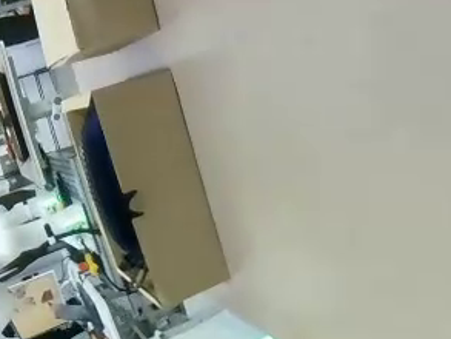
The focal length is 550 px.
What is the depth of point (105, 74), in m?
0.752
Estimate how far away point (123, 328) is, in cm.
252.3
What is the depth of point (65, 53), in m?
0.535
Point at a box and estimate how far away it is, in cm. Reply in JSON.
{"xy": [140, 114], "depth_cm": 52.9}
